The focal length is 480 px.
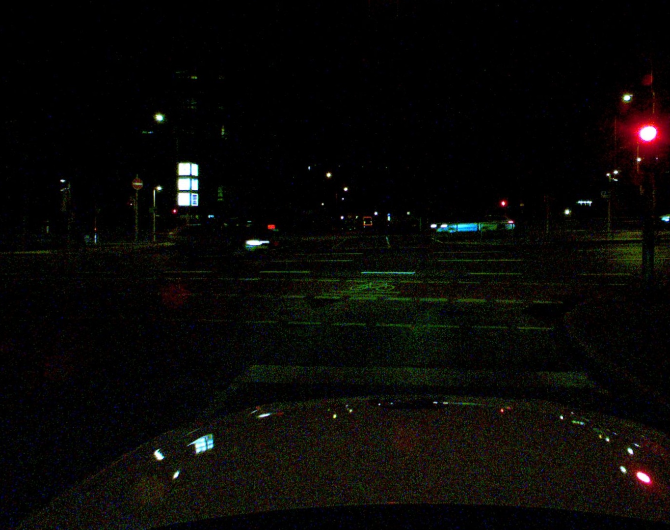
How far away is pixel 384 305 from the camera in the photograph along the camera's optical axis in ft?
27.8

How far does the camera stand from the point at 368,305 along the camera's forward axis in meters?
8.67

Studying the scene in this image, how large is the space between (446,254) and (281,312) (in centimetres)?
1204

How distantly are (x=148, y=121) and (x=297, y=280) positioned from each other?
5793cm

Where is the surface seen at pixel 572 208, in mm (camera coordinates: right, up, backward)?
(29739, 6789, -56235)

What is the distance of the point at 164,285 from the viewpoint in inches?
459

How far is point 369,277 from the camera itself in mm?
12733

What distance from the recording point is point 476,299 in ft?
29.4

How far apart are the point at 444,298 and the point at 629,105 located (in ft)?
157

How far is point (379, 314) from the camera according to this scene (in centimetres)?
782

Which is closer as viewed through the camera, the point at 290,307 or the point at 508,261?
the point at 290,307

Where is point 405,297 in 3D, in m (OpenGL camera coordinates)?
(1.38, -0.62, -9.30)

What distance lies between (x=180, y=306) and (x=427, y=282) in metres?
5.53

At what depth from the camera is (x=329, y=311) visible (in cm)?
805

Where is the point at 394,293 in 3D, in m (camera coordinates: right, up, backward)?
(1.24, -0.59, -9.87)

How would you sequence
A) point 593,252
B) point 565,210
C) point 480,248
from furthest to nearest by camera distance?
point 565,210
point 480,248
point 593,252

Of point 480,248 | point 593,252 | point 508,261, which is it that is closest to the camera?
point 508,261

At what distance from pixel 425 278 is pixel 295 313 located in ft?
17.4

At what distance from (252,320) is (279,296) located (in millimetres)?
2230

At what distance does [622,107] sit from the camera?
149 feet

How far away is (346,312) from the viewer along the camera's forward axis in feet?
26.2

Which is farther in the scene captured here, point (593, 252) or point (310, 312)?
point (593, 252)
